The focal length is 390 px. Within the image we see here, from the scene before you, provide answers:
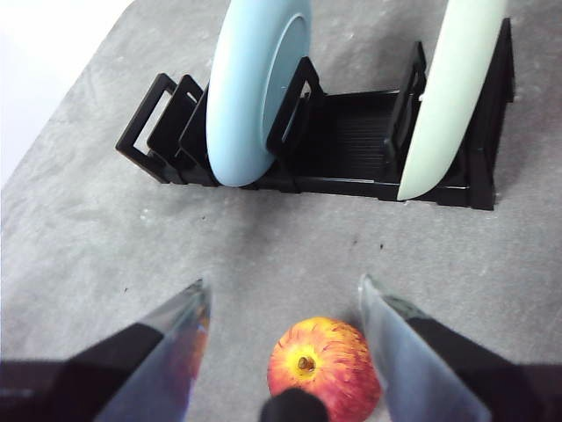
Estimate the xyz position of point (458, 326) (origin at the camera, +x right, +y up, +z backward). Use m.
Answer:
(0.120, -0.082, -0.279)

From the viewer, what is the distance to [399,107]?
31.2 cm

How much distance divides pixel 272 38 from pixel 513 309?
251 millimetres

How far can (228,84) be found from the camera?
269 mm

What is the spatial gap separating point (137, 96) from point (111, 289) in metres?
0.363

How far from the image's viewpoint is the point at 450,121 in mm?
211

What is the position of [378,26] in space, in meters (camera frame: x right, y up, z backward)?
(0.107, 0.218, -0.475)

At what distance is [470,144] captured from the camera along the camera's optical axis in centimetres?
25.5

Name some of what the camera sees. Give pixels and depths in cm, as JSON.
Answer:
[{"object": "apple", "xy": [324, 364], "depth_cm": 24.5}]

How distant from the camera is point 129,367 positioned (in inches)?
2.96

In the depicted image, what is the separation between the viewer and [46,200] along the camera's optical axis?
65.6 centimetres

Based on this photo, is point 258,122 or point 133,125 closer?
point 258,122

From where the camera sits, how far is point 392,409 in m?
0.104

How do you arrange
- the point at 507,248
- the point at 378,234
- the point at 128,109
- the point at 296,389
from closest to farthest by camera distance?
the point at 296,389 < the point at 507,248 < the point at 378,234 < the point at 128,109

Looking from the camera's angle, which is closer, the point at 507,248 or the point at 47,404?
the point at 47,404

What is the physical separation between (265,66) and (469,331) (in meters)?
0.235

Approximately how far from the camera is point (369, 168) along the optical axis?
0.371 metres

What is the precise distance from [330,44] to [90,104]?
1.656 ft
